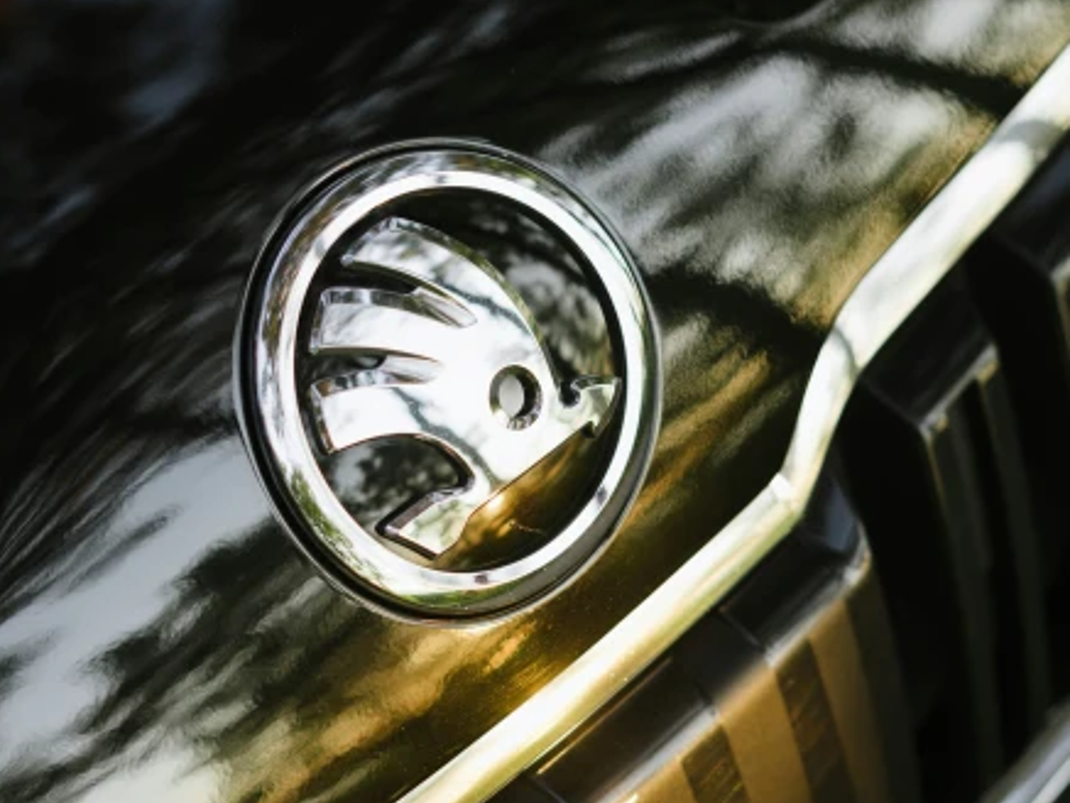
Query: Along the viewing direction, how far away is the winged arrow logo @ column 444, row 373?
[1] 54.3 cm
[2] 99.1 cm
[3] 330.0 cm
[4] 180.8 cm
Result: 1
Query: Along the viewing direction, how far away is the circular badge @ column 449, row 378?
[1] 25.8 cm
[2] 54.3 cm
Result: 2
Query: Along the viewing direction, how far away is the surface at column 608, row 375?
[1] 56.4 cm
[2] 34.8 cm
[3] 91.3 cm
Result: 1
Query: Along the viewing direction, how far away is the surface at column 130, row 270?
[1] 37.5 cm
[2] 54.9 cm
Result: 2
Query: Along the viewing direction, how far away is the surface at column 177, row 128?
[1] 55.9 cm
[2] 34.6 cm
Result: 1
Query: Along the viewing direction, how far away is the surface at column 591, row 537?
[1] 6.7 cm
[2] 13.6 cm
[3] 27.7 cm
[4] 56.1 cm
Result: 4
